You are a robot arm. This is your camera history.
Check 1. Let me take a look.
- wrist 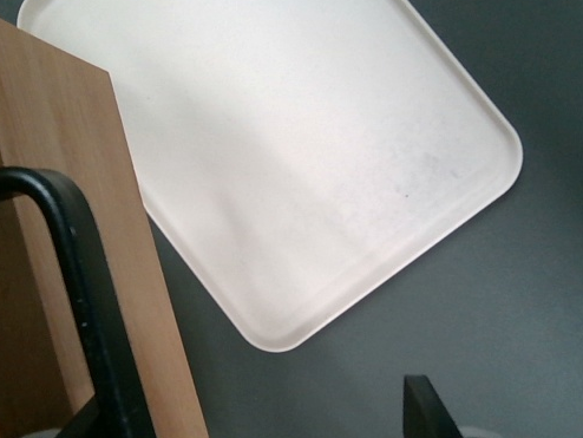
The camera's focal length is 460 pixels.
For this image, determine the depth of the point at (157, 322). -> roughly 21.0 centimetres
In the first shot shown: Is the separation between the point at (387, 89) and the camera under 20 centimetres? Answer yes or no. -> no
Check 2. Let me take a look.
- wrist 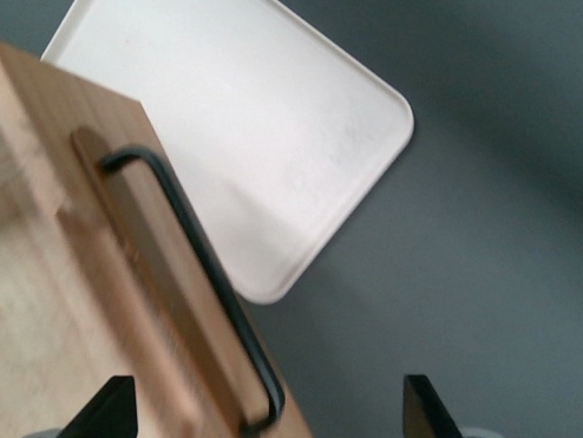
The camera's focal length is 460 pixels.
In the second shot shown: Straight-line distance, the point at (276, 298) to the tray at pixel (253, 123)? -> roughly 19.2 centimetres
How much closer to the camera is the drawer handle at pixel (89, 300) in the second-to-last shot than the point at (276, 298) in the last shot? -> 38.7 centimetres
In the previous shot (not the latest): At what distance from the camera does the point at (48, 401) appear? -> roughly 13.9 centimetres
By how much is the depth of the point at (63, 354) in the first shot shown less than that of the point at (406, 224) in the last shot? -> 32.5 centimetres
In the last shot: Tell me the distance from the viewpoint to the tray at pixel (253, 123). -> roughly 49.1 centimetres
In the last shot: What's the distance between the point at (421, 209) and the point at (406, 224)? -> roughly 2.2 centimetres
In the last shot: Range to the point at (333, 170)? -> roughly 48.2 centimetres
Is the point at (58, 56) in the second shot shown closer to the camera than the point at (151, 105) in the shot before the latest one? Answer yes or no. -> no
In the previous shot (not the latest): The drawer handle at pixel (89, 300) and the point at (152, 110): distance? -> roughly 31.0 centimetres
